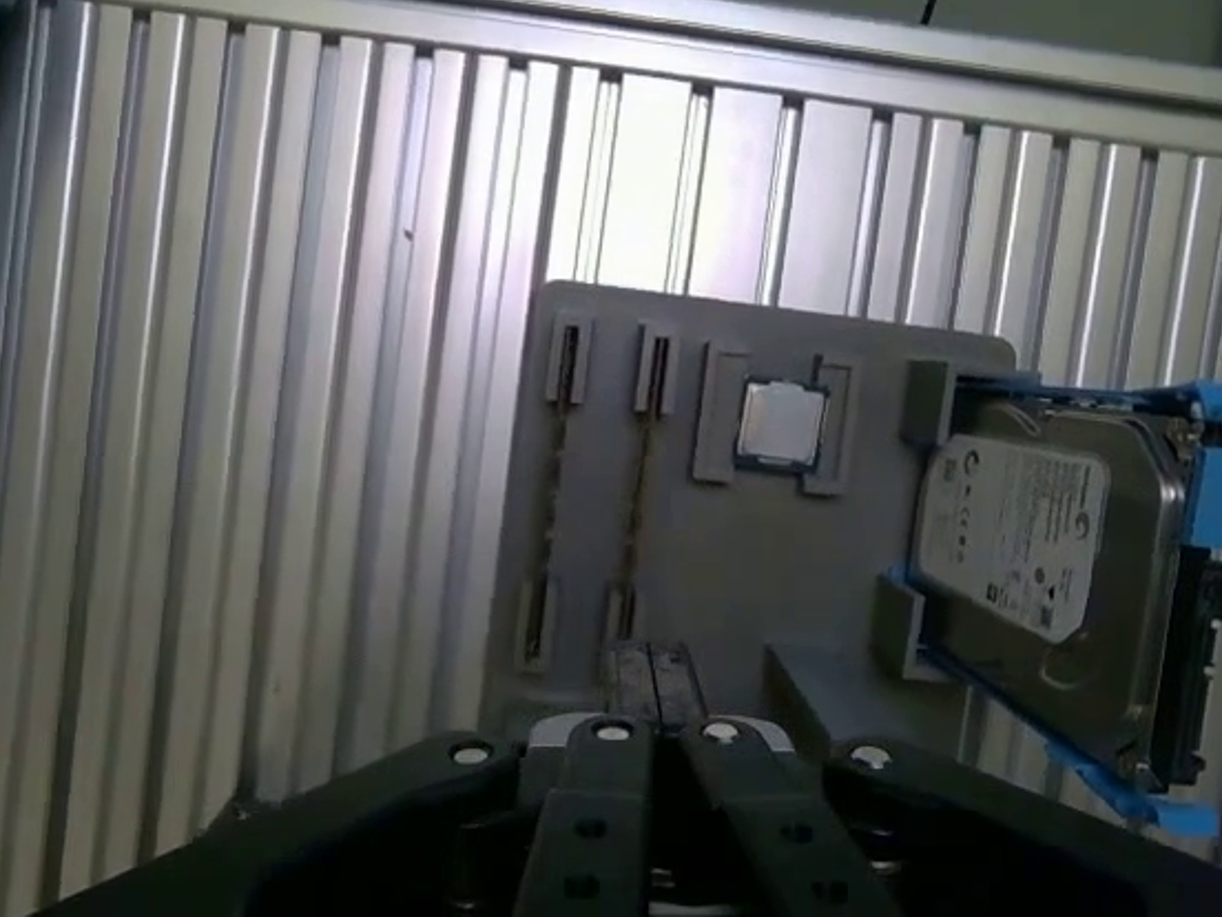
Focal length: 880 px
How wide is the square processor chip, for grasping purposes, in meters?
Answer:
0.034 m
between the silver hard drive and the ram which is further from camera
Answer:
the ram
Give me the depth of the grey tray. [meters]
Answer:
0.374 m
